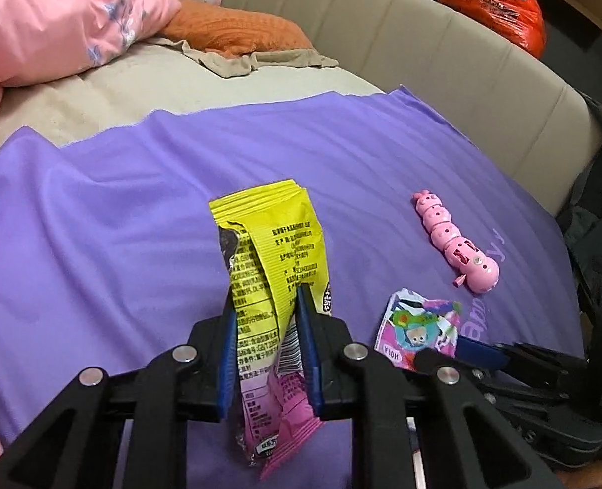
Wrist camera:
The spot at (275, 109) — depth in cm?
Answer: Roughly 41.2 centimeters.
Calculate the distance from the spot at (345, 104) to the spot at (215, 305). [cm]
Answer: About 47.6 centimeters.
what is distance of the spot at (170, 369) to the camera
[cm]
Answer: Maybe 6.9 centimeters.
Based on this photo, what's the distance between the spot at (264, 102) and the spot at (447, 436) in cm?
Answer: That's roughly 46.6 centimeters.
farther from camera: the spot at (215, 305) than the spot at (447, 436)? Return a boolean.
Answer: true
